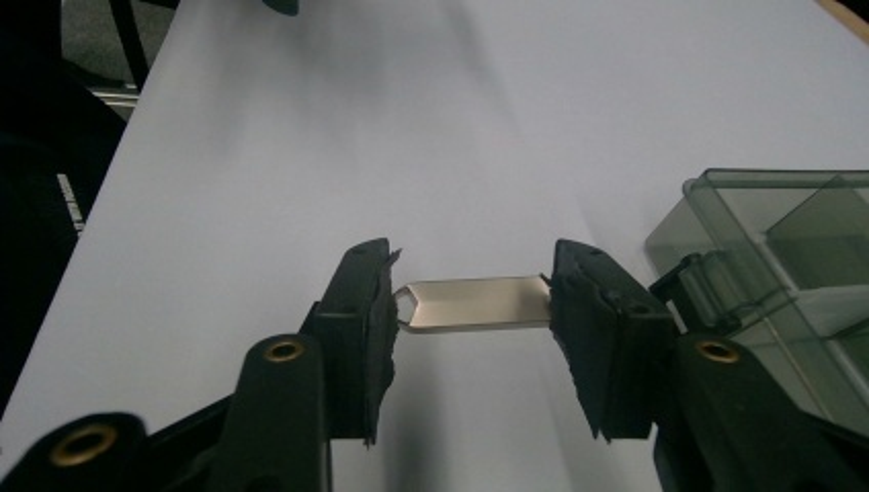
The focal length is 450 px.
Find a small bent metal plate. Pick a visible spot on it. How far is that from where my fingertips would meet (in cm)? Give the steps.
Where the fingertips would meet: at (468, 271), depth ~ 11.2 cm
Small bent metal plate: at (474, 304), depth ~ 9.0 cm
Ahead = object depth - fingertip depth = 9.0 - 11.2 = -2.2 cm
Right of the fingertips ~ -0.1 cm
Down from the fingertips ~ 0.5 cm
Total distance = sqrt(ahead**2 + right**2 + down**2) = sqrt((-2.2)**2 + (-0.1)**2 + 0.5**2) = 2.3 cm
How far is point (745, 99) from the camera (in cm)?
27.7
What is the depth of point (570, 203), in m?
0.195
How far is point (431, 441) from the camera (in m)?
0.127
